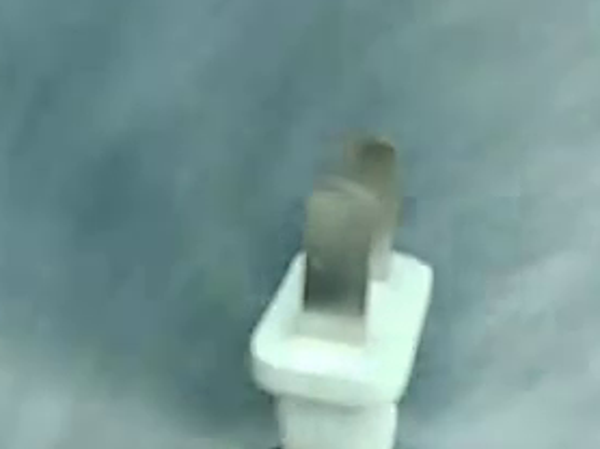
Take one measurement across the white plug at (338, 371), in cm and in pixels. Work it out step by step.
True span ≈ 1.5 cm
Opposite edges: (251, 351), (407, 387)
Span in pixels = √((407 − 251)² + (387 − 351)²) = 160 px
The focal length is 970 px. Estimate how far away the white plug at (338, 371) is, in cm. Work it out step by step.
Depth = focal length × true span / span in pixels = 970 × 1.5 / 160 = 9.1 cm
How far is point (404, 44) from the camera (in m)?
0.11
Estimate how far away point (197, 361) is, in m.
0.12
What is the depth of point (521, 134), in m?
0.11
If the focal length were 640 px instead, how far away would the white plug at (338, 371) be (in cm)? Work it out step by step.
Depth = focal length × true span / span in pixels = 640 × 1.5 / 160 = 6.0 cm
